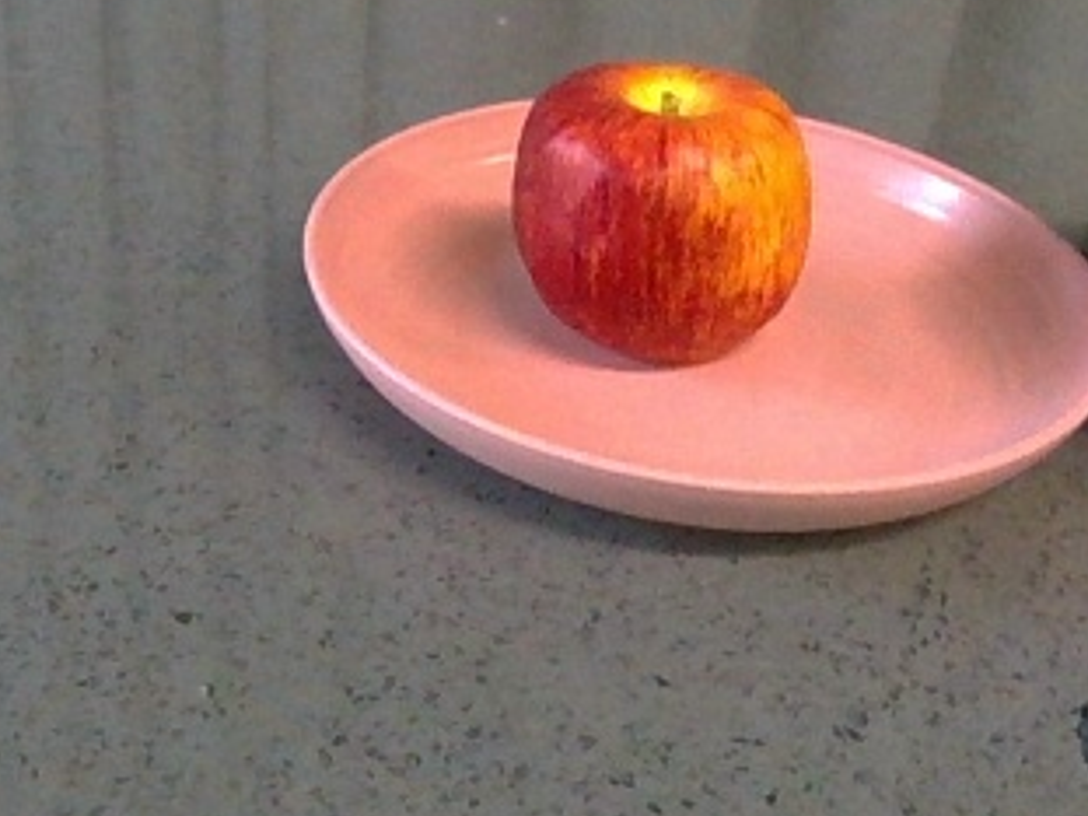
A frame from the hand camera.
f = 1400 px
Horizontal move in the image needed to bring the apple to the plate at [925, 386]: right.
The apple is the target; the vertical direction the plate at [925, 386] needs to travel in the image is up.
